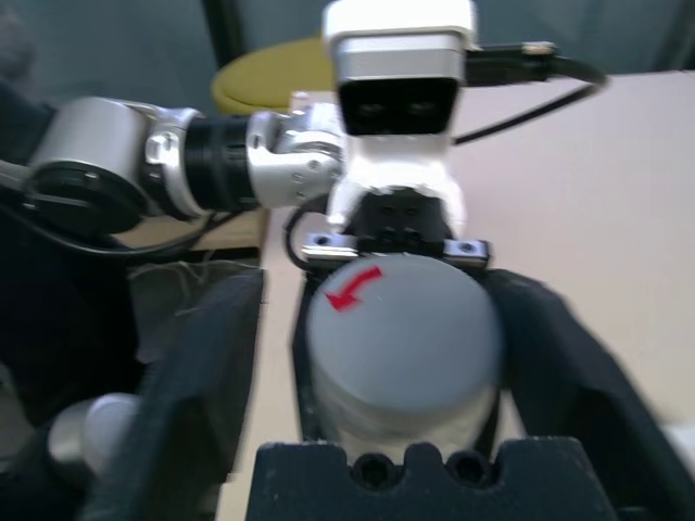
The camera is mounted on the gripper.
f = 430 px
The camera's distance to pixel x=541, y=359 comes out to 9.5 centimeters.
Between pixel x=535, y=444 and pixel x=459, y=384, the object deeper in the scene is pixel x=459, y=384.
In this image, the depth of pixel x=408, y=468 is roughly 6.1 centimeters.
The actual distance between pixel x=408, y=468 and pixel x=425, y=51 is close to 15.1 centimeters.
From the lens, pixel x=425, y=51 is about 16.2 centimeters away.
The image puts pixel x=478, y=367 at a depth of 10.7 centimeters.
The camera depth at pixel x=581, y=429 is 8.2 centimeters.
